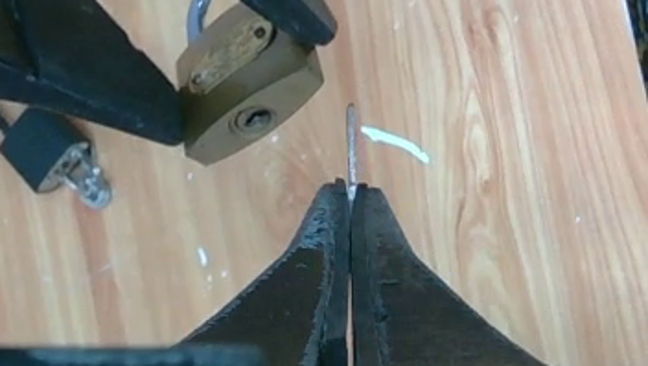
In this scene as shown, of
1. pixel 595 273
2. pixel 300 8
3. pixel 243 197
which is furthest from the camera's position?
pixel 243 197

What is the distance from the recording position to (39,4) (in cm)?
16.6

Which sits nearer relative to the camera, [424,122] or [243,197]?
[424,122]

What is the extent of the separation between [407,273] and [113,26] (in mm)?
114

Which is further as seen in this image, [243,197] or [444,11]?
[243,197]

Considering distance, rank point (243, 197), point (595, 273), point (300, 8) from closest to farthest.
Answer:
point (300, 8) < point (595, 273) < point (243, 197)

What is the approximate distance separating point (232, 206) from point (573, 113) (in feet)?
0.530

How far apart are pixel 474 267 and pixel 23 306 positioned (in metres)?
0.224

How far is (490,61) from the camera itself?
13.64 inches

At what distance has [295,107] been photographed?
6.95 inches

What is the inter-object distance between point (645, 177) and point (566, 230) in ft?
0.133

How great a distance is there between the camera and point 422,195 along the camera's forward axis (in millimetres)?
358

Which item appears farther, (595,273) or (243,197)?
(243,197)

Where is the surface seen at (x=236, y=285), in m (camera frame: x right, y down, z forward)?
(-0.040, 0.048, 0.383)

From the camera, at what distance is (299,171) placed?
14.61 inches

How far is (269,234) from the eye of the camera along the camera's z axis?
1.235ft

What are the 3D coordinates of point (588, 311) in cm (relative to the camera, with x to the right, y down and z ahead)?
(11.5, 5.5, 34.5)

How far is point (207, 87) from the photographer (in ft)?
0.597

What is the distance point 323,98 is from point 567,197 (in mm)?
118

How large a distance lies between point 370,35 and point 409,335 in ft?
0.948

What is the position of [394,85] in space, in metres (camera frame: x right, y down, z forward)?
(0.032, -0.045, 0.358)

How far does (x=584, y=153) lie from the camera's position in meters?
0.340

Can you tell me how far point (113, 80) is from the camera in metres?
0.172
